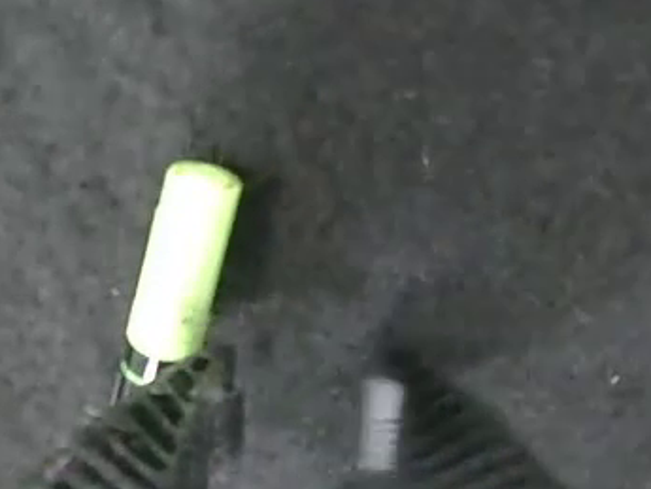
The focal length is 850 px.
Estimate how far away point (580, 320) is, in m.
0.125
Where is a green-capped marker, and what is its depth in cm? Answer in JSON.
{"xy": [197, 201], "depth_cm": 11.0}
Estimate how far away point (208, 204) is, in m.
0.111
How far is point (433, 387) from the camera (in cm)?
11.9
